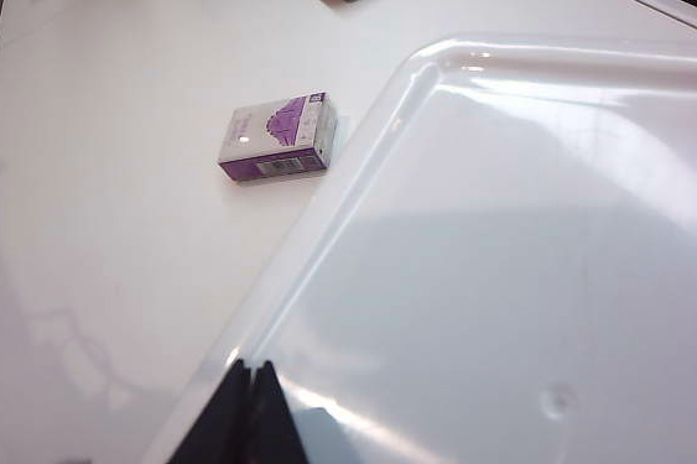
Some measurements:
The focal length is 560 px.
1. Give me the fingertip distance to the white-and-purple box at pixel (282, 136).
around 28.9 cm
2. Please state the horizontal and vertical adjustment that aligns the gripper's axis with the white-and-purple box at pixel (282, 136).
left: 1.4 cm and down: 10.0 cm
